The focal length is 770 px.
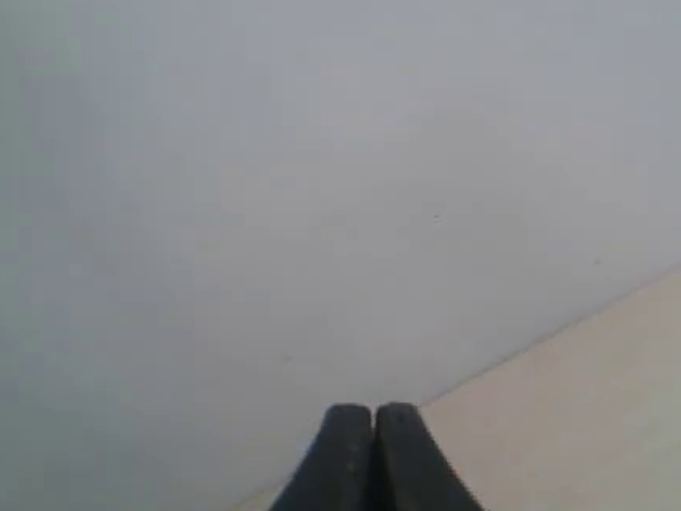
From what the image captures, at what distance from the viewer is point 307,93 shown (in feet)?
2.202

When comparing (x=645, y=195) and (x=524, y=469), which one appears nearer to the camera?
(x=524, y=469)

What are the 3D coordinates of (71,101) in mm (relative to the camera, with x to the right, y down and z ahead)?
(-244, -140, 716)

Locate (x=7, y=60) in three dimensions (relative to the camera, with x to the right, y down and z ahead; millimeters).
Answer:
(-297, -174, 707)

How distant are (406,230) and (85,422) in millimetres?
470

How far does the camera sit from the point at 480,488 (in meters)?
0.630

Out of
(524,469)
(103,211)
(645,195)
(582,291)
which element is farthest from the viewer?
(103,211)

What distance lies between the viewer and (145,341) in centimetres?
84.9

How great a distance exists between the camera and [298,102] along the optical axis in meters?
0.678

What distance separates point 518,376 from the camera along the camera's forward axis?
0.729m

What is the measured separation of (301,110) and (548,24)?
21.9 cm

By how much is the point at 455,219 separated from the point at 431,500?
62.8 centimetres

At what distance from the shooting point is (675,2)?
1.905 feet

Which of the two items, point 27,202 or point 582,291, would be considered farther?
point 27,202

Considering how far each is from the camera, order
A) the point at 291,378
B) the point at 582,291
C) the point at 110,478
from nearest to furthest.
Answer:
1. the point at 582,291
2. the point at 291,378
3. the point at 110,478

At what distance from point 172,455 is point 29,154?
0.388 meters

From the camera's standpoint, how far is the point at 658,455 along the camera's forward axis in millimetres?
526

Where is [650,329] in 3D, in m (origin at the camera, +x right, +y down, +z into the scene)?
(0.261, 0.062, 0.648)

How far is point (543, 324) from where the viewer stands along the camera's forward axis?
29.16 inches

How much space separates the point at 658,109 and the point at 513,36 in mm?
132

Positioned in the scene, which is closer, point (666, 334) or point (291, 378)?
point (666, 334)

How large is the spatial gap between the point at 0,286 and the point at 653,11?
69.1 centimetres

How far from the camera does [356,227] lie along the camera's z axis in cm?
72.8
